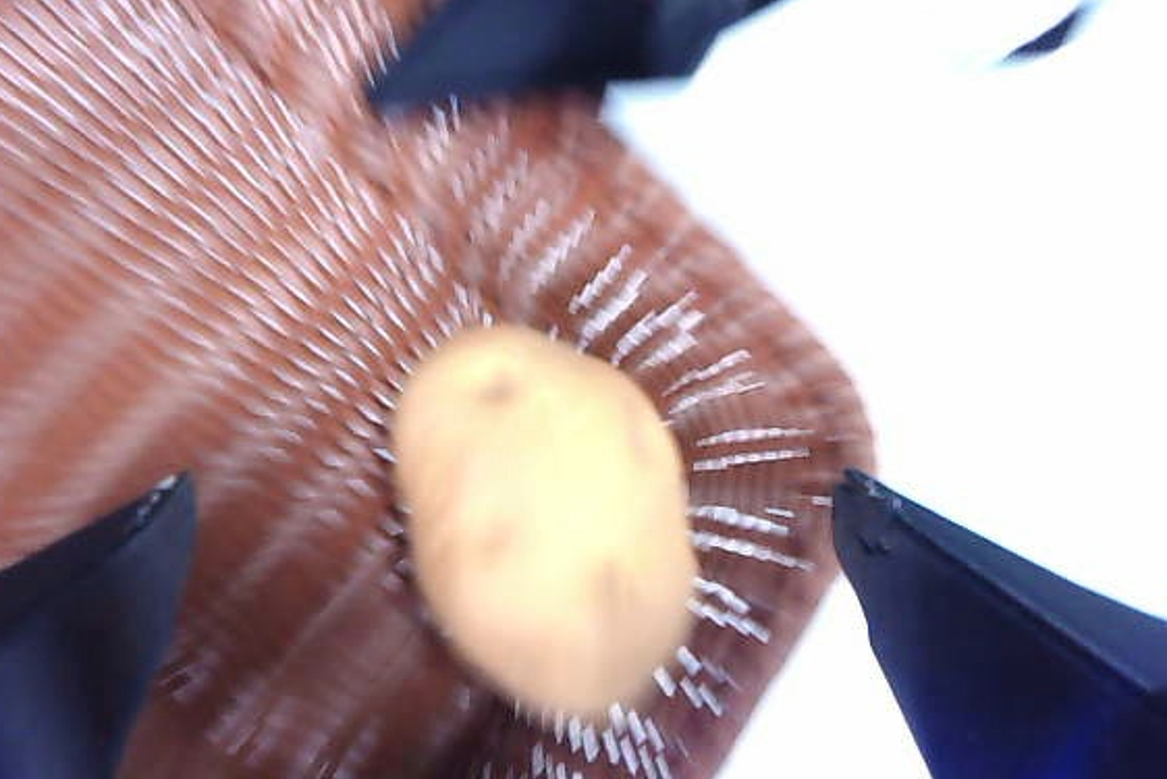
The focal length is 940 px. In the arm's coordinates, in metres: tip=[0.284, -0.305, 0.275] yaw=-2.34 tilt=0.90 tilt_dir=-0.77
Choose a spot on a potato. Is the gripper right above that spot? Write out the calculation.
Potato: pixel (540, 489)
Where the gripper would land: (519, 619)
Offset right in the image ≈ 0.005 m
Offset up in the image ≈ 0.024 m
Image right, in the arm's axes = (cos(yaw), sin(yaw)) = (cos(-2.34), sin(-2.34)) = (-0.696, -0.718)
Image up, in the arm's axes = (-sin(yaw), cos(yaw)) = (0.718, -0.696)
Move = offset right * image right + offset up * image up = 0.005 * (-0.696, -0.718) + 0.024 * (0.718, -0.696) = (0.014, -0.020) m
New position = tip + move = (0.284, -0.305) + (0.014, -0.020) = (0.298, -0.325) m
Distance to move = sqrt(0.014^2 + (-0.020)^2) = 0.024 m
Lined up (within 0.02 m)? 0.024 >= 0.02, so no
